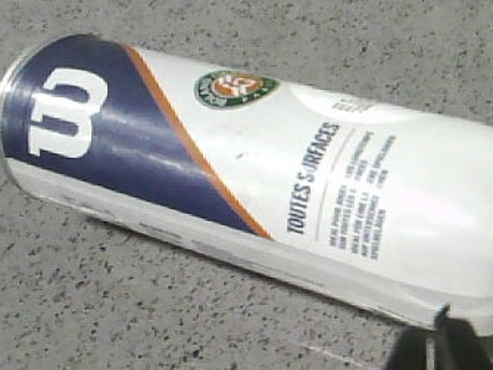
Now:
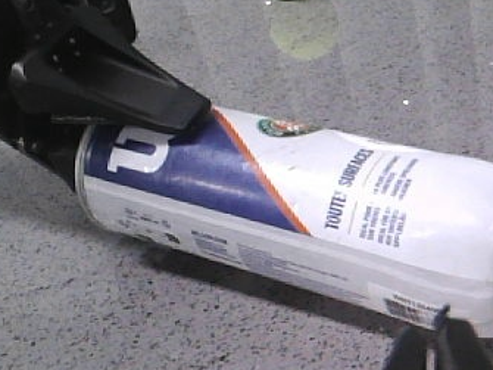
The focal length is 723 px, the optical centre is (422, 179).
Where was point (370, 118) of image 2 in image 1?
[342, 2]
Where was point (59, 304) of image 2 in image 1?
[1, 279]
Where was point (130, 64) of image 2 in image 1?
moved
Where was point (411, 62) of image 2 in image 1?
out of view
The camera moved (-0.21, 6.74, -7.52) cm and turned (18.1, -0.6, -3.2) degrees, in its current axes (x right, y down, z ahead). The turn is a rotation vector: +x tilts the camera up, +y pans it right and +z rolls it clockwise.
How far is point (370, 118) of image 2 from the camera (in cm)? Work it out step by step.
In image 1: (342, 2)
Lens distortion: small
With the camera's turn undone = (342, 2) rotated by (-18.1, 0.6, 3.2) degrees = (355, 230)
Parallax in y = 230 - 118 = 112 px
Pixels from centre = 230 - 179 = 51 px
Depth = (focal length · move down - pixels from centre · move ahead) / parallax = (723 · 6.74 - 51 · (-7.52)) / 112 = (4873.02 - (-383.52)) / 112 = 5256.54 / 112 = 46.9 cm
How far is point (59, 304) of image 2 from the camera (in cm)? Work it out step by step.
In image 1: (1, 279)
Lens distortion: too large to triangulate
Depth ≈ 36.8 cm
